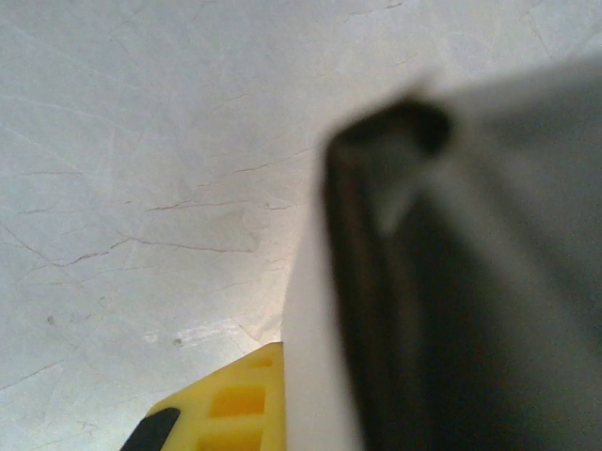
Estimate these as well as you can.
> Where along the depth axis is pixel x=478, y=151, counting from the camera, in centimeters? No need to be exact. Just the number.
22
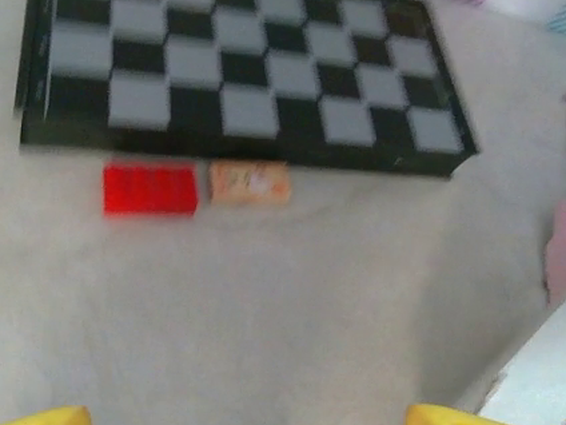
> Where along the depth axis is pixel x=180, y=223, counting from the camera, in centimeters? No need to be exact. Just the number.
37
